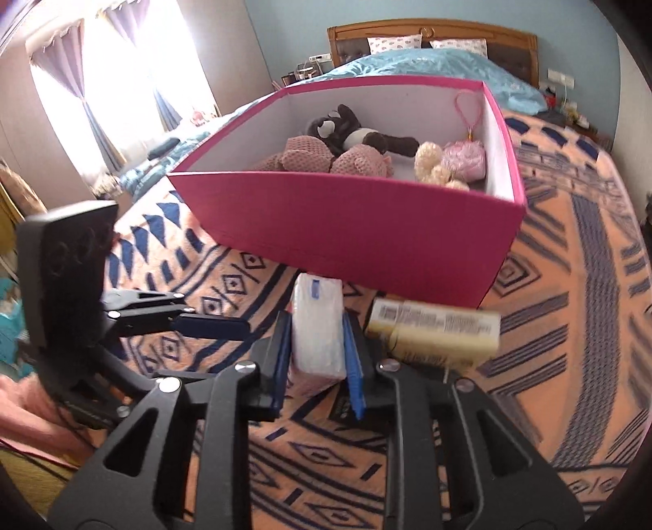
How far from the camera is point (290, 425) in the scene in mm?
142

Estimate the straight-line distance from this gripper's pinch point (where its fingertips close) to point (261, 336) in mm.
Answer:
85

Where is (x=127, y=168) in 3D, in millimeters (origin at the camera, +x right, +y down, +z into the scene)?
(-1783, -828, 1768)

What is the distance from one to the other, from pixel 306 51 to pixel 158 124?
1653mm

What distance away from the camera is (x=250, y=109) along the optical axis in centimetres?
28.5

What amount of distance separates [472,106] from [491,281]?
0.233 m

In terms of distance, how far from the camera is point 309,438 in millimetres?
133

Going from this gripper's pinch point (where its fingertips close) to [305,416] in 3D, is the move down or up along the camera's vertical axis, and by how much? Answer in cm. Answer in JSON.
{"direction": "down", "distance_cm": 7.2}

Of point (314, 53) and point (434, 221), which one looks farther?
point (314, 53)

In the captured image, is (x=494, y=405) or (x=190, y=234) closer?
(x=494, y=405)

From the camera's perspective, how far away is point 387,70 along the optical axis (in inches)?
41.81

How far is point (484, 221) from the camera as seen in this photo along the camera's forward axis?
0.316ft

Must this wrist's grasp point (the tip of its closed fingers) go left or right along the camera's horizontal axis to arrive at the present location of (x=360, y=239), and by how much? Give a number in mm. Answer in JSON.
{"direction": "right", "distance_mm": 26}

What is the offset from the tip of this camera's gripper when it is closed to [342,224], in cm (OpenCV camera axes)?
(1.5, -5.6, 2.1)

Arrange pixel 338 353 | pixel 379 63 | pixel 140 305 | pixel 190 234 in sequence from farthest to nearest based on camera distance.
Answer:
pixel 379 63 > pixel 190 234 > pixel 140 305 > pixel 338 353

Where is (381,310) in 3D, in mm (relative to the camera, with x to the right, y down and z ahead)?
(35, 29, 128)

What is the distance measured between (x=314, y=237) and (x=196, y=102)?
2.766m

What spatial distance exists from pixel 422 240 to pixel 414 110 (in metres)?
0.237

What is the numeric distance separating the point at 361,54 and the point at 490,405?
2.347 metres

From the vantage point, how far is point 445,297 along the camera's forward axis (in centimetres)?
15.6

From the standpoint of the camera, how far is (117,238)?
0.400 metres

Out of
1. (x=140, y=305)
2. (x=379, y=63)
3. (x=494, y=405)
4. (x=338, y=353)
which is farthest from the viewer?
(x=379, y=63)

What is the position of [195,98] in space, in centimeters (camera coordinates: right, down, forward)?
(-125.1, -164.3, 201.4)

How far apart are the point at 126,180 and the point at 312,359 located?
2298 millimetres

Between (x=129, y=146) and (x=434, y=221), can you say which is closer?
(x=434, y=221)

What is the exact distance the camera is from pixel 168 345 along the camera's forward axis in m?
0.207

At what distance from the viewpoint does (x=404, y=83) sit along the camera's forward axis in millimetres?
243
